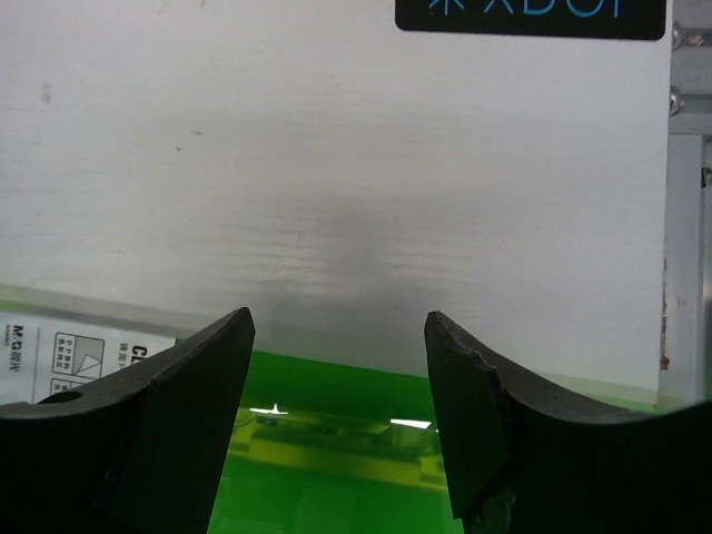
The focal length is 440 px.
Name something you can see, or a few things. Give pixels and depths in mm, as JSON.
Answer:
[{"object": "white label", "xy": [67, 350], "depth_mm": 175}]

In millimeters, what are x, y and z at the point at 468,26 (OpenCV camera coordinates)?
(45, -100, 174)

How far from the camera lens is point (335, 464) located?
0.577 ft

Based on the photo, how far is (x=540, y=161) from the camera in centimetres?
17.5

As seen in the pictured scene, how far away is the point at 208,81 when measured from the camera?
17.4 centimetres

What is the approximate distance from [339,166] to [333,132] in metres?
0.014

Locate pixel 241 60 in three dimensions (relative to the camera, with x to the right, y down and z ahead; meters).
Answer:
(-0.046, -0.086, 0.174)

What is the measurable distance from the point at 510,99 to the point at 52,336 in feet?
0.684

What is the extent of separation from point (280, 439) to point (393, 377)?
0.170ft

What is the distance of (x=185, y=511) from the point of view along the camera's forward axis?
94 millimetres

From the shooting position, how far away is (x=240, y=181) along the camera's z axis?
0.573ft

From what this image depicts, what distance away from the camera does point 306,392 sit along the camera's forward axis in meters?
0.175

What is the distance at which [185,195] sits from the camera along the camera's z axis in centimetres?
17.5

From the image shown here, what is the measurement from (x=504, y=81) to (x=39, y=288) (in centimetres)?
20.6

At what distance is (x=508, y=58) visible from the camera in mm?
174
